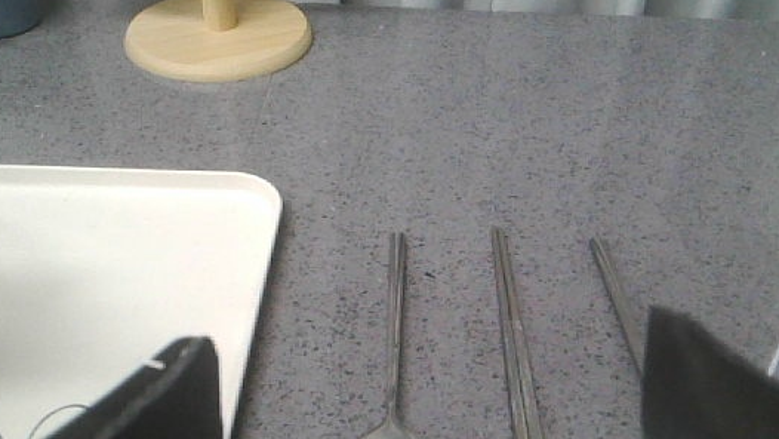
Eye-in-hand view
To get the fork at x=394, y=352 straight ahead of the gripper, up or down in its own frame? down
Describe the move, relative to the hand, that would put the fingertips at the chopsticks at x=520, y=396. right: 0.040 meters, down: 0.139 meters and forward: 0.184 meters
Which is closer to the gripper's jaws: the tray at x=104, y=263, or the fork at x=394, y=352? the fork
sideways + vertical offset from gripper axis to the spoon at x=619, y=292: right: 0.101 meters and down: 0.123 meters
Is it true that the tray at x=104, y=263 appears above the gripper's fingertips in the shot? yes
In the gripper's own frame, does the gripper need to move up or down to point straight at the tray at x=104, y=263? down
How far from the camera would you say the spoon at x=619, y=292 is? 0.396 meters
